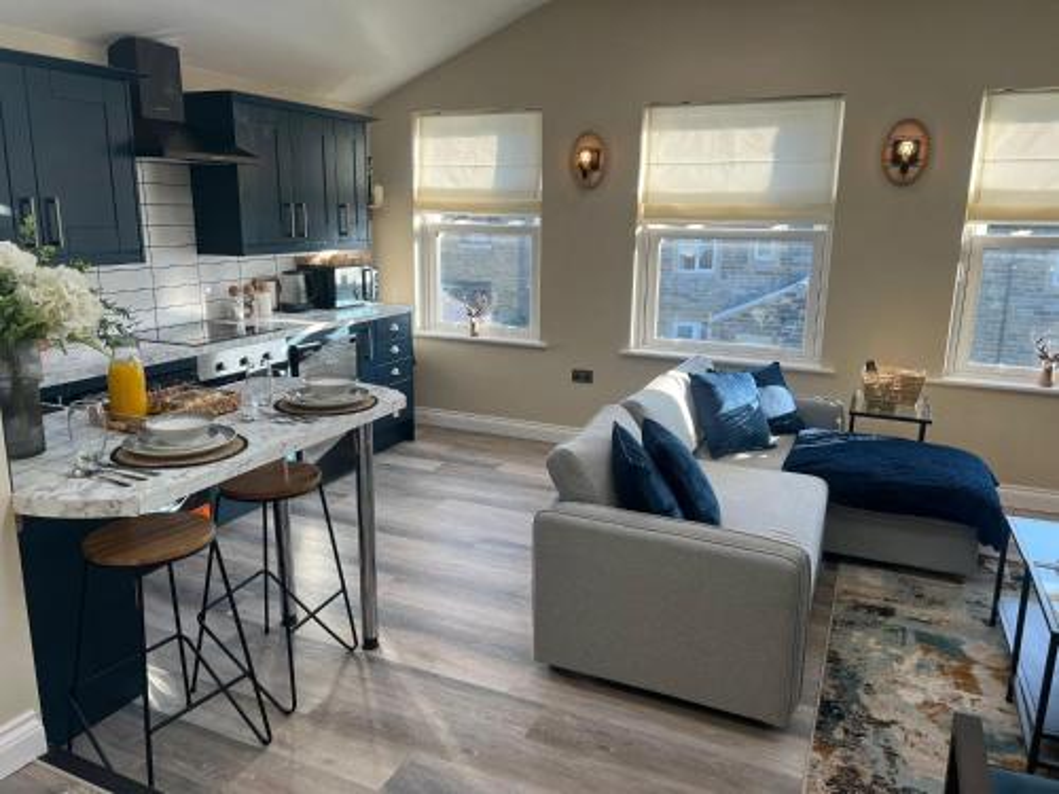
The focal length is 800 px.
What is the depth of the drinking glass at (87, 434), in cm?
224.4
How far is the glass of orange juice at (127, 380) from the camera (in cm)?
222.7
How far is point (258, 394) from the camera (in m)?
2.613
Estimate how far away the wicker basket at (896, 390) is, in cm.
419.9
